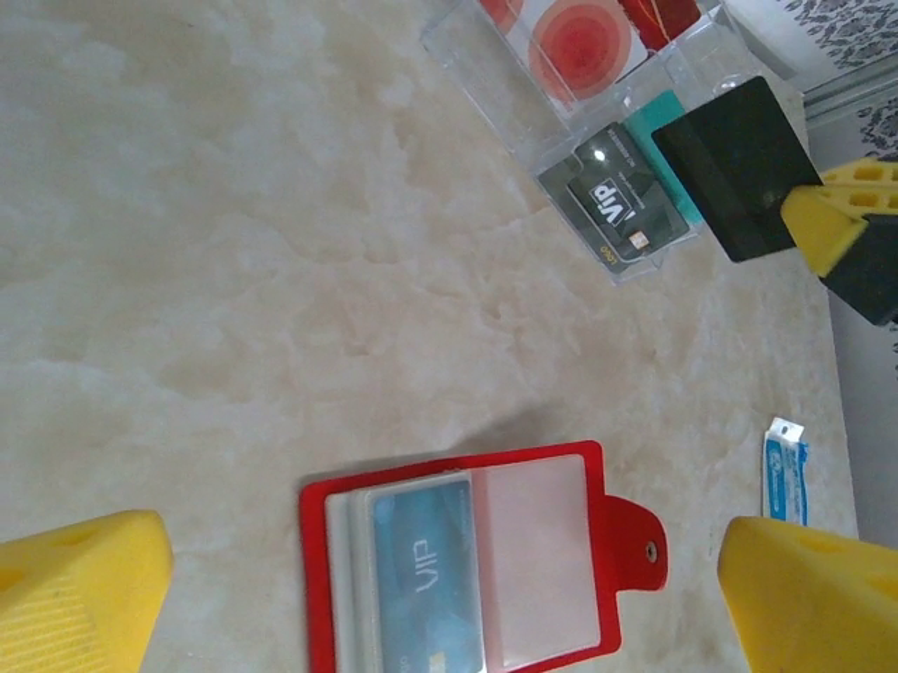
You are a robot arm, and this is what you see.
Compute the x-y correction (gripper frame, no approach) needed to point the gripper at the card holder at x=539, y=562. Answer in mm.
Go 48 millimetres right and 147 millimetres down.
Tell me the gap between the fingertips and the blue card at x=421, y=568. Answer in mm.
approx 154 millimetres
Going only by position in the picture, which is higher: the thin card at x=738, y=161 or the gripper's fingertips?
The thin card at x=738, y=161 is higher in the picture.
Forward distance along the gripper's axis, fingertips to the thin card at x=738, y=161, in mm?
200 millimetres along the approach axis.
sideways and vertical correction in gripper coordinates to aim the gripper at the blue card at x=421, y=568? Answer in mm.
The gripper should go 9 millimetres left and 118 millimetres down.
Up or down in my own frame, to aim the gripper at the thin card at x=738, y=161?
In gripper coordinates, the vertical direction toward the thin card at x=738, y=161 is up.
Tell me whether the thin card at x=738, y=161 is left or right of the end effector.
Right.
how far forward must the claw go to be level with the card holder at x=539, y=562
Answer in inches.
That'd be 5.0 inches.
